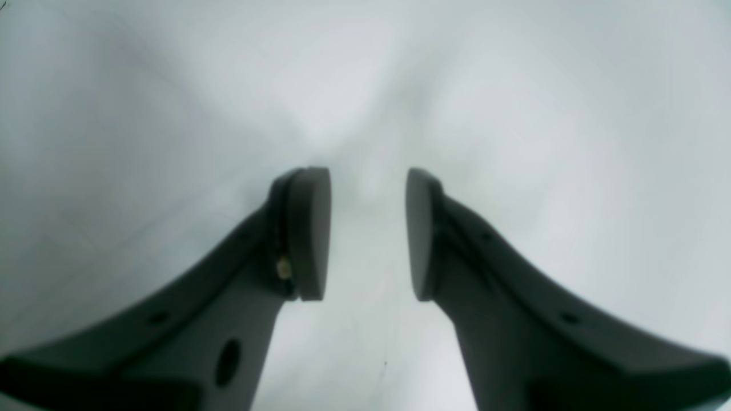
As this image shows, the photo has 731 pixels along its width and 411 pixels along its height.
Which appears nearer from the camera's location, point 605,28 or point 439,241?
point 439,241

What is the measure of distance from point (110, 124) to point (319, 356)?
20.1 cm

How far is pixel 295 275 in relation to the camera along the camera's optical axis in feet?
0.295

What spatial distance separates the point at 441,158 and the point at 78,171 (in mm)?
238

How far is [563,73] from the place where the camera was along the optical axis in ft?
0.781

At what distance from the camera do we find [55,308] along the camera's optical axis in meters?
0.191

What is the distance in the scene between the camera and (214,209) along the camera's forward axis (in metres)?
0.204

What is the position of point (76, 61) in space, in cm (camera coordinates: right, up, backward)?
(-18.9, 9.4, -20.1)

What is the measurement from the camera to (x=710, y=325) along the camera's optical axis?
229 mm

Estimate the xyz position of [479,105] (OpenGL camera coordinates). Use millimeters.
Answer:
(82, 73, -227)

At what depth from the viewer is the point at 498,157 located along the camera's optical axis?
0.225 m

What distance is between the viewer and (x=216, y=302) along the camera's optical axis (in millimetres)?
62

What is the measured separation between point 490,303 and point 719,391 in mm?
34

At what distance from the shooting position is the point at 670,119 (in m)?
0.244

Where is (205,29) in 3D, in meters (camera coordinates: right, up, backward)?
(-0.109, 0.119, -0.211)

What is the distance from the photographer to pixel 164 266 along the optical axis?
0.652 feet

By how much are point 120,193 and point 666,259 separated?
388 mm

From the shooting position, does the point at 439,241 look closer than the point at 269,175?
Yes

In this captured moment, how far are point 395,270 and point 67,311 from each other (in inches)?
8.13

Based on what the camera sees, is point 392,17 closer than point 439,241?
No

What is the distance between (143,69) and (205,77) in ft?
0.132
